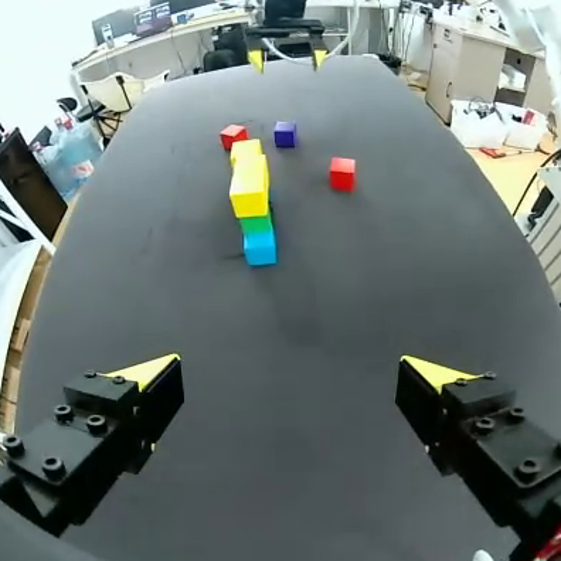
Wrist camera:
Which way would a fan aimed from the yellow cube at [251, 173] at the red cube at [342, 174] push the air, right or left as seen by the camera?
right
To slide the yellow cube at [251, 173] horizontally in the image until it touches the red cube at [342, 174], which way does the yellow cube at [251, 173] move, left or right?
right
